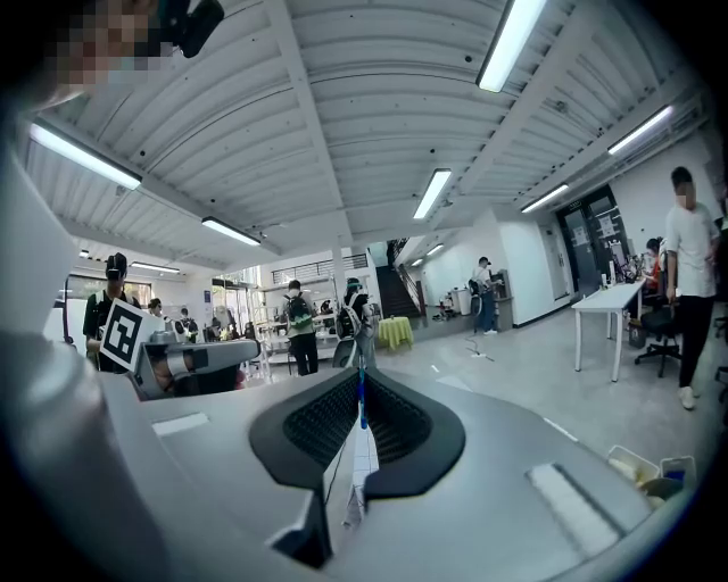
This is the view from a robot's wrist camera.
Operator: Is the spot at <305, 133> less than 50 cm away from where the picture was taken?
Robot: No
